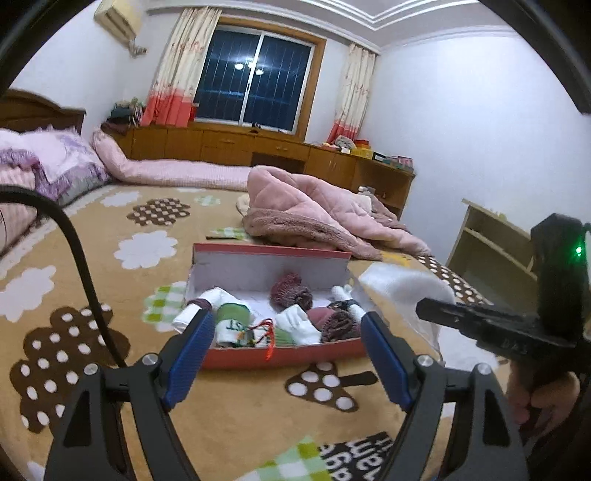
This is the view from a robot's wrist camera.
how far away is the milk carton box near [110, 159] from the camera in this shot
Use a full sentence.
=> I can't spot any milk carton box.
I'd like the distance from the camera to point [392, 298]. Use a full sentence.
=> Measured from the camera, point [392, 298] is 6.6 inches away.
